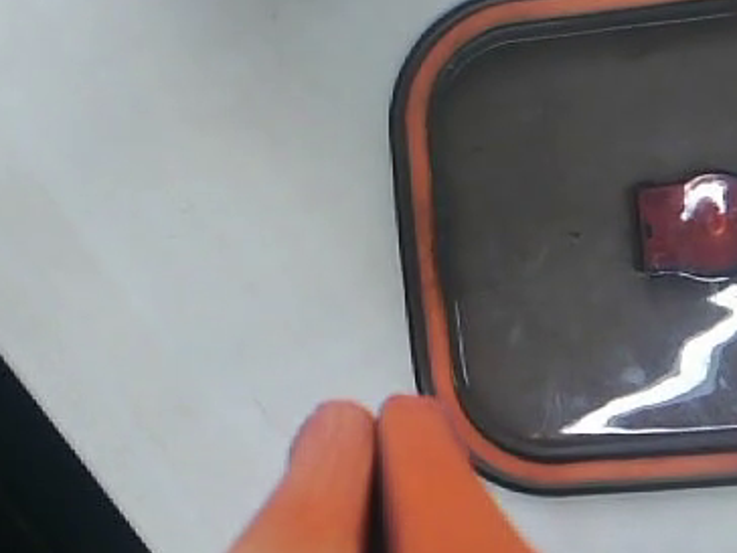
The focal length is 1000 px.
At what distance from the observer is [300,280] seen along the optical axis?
31.6 cm

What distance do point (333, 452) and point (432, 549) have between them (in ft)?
0.063

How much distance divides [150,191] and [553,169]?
0.128 m

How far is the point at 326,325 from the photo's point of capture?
317 millimetres

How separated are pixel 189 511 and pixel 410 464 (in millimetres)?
242

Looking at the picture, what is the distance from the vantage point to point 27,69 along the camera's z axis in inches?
12.59

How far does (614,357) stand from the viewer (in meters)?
0.309

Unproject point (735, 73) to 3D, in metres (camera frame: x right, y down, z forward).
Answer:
(0.112, -0.062, 0.301)

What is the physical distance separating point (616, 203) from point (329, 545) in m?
0.240

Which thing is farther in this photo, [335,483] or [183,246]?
[183,246]

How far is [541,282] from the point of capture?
1.015 feet

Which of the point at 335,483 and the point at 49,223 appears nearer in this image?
the point at 335,483

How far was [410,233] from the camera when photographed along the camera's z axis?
30.3 cm

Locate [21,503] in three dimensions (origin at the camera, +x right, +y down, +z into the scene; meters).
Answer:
(-0.171, 0.111, 0.506)

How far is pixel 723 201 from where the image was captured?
29.8 centimetres

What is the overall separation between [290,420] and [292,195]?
0.234 ft

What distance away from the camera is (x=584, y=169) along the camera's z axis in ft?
1.004

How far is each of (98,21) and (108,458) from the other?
14.0cm

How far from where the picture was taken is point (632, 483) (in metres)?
0.303

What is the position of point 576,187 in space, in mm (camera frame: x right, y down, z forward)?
(64, -28, 307)

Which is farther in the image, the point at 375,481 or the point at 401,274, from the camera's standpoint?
the point at 401,274
